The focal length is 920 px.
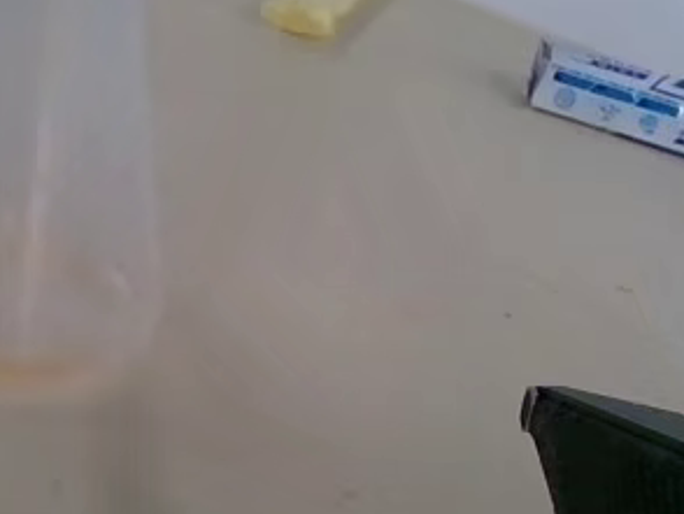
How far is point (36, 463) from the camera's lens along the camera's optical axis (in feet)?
0.715

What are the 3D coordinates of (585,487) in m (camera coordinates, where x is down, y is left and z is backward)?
(0.023, -0.024, -0.094)

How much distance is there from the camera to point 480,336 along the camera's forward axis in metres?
0.345

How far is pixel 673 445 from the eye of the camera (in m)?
0.082

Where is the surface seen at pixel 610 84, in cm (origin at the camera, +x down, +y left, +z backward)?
(-10.3, -16.1, -61.6)

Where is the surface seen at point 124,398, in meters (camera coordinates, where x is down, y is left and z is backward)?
(0.039, 0.061, -0.251)

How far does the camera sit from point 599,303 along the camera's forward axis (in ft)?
1.318

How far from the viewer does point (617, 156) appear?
59.0 cm

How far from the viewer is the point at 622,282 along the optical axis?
43.0cm

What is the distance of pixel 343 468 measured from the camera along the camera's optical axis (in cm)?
25.3

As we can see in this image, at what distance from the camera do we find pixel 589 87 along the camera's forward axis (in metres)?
0.617

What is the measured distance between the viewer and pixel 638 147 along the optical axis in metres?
0.615
